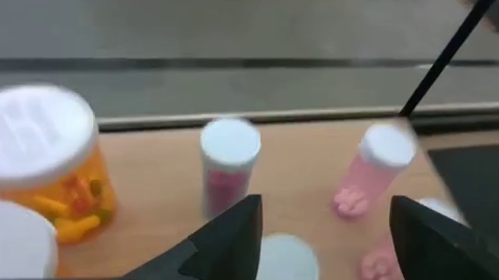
1. Given that the white cap located at (27,124) won't move, must the pink-pill bottle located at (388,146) go left or right to reach it? Return JSON.
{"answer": "left"}
2. If the gripper moves 0.044 m forward, will its fingertips undershoot the white cap located at (27,124)? Return JSON.
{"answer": false}
